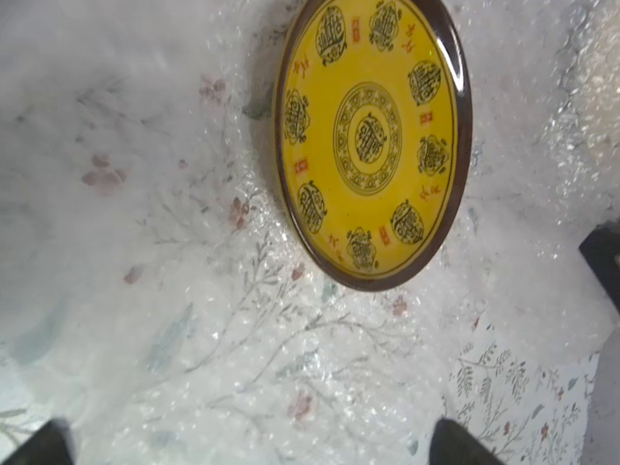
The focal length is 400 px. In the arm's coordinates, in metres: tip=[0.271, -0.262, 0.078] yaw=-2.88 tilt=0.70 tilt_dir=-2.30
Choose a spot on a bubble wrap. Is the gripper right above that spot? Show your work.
Bubble wrap: at (207, 355)
Spot straight below the gripper: (152, 340)
Gap right in the picture ≈ 0.023 m
Gap up in the picture ≈ -0.012 m
Picture right, in the arm's axes = (cos(yaw), sin(yaw)) = (cos(-2.88), sin(-2.88)) = (-0.966, -0.259)
Picture up, in the arm's axes = (-sin(yaw), cos(yaw)) = (0.259, -0.966)
Move = gap right × picture right + gap up × picture up = 0.023 × (-0.966, -0.259) + (-0.012) × (0.259, -0.966) = (-0.025, 0.006) m
Goal = tip + move = (0.271, -0.262) + (-0.025, 0.006) = (0.246, -0.256) m
Length of the move = √((-0.025)² + 0.006²) = 0.026 m
Lined up (within 0.02 m)? 0.026 ≥ 0.02, so no
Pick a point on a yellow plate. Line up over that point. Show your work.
Yellow plate: at (372, 122)
Spot straight below the gripper: (152, 340)
Gap right in the picture ≈ 0.117 m
Gap up in the picture ≈ 0.082 m
Picture right, in the arm's axes = (cos(yaw), sin(yaw)) = (cos(-2.88), sin(-2.88)) = (-0.966, -0.259)
Picture up, in the arm's axes = (-sin(yaw), cos(yaw)) = (0.259, -0.966)
Move = gap right × picture right + gap up × picture up = 0.117 × (-0.966, -0.259) + 0.082 × (0.259, -0.966) = (-0.092, -0.110) m
Goal = tip + move = (0.271, -0.262) + (-0.092, -0.110) = (0.179, -0.372) m
Length of the move = √((-0.092)² + (-0.110)²) = 0.143 m
Lined up before moving (within 0.02 m)? 0.143 ≥ 0.02, so no
